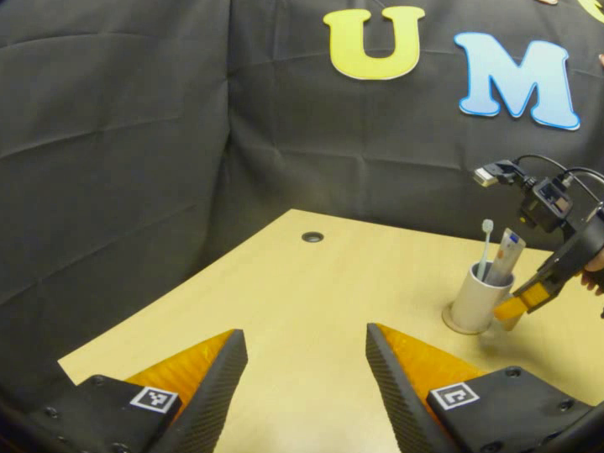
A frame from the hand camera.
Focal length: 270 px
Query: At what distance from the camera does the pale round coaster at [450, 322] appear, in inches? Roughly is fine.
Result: Roughly 16 inches
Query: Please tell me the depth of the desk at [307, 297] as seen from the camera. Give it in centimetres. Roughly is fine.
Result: Roughly 52 centimetres
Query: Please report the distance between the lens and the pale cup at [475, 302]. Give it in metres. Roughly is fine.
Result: Roughly 0.37 metres
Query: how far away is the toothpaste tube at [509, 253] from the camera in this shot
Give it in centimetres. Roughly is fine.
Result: Roughly 33 centimetres
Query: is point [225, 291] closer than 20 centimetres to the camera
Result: No
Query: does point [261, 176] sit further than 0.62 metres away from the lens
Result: Yes
